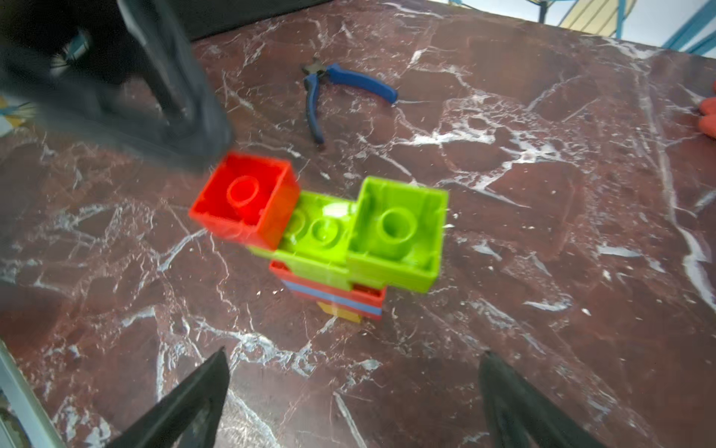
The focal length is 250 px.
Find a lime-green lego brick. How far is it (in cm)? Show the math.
Position in the image: (393, 254)
Endpoints: (353, 228), (442, 245)
Apparent size = √((442 − 353)² + (245 − 228)²) = 91 px
Actual size ≈ 3.2 cm
Depth = focal length × actual size / apparent size = 250 × 3.2 / 91 = 8.8 cm
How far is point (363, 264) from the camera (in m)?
0.091
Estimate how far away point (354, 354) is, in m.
0.204
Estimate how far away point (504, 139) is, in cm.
29.7
